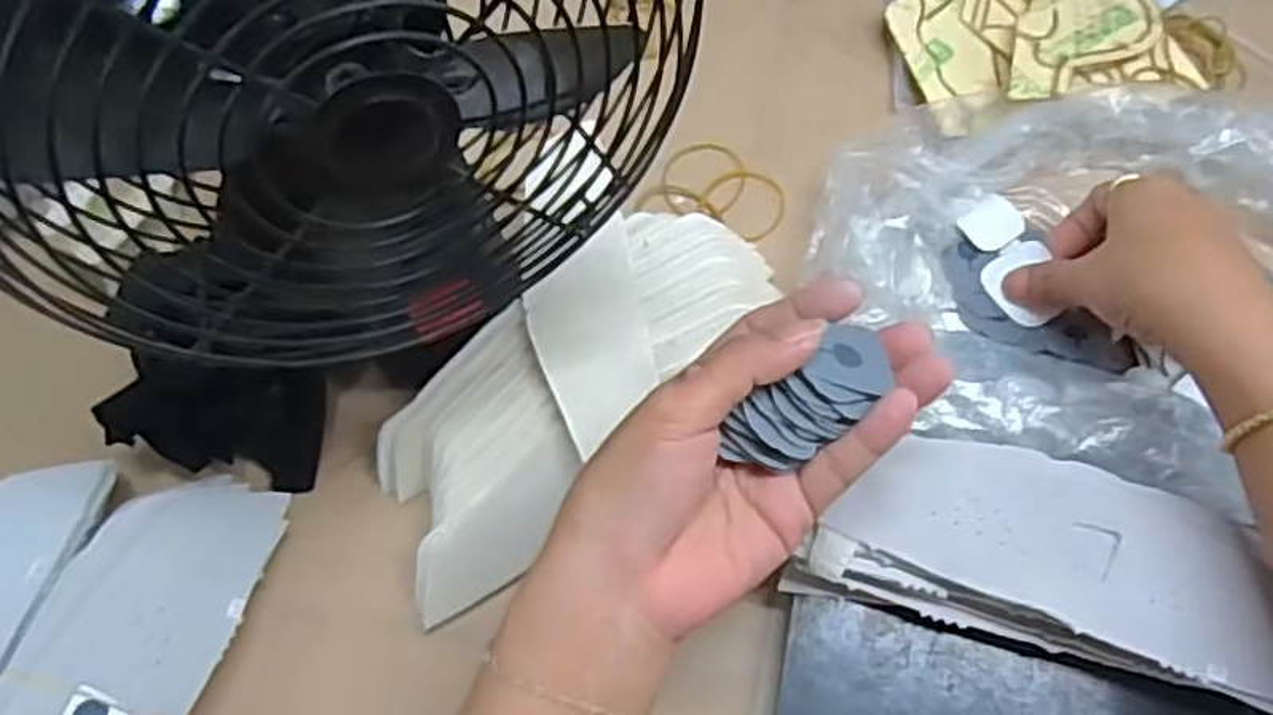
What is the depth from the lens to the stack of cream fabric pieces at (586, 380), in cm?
41.7
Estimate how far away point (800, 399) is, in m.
0.31
